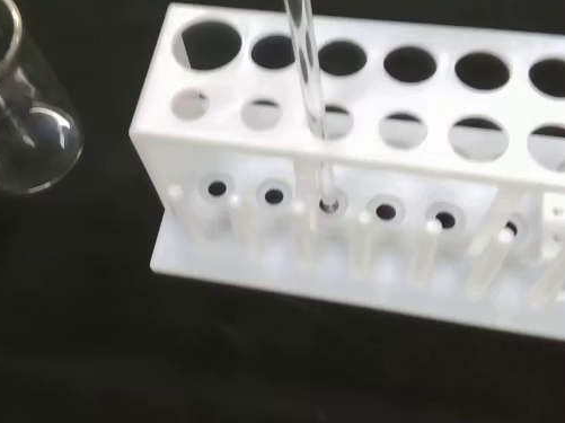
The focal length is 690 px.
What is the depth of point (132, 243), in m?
0.355
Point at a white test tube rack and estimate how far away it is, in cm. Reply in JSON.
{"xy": [465, 132], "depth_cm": 36.6}
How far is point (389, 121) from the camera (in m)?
0.373
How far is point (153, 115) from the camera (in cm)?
28.6
